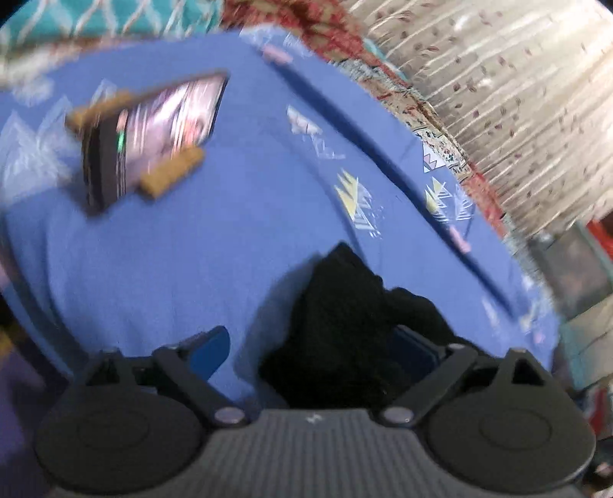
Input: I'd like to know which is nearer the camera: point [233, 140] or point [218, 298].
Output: point [218, 298]
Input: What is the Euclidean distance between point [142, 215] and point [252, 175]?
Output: about 12.0cm
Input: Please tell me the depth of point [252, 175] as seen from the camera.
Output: about 25.9cm
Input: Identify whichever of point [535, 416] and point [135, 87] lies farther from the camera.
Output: point [135, 87]
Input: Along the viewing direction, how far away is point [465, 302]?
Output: about 49.3cm
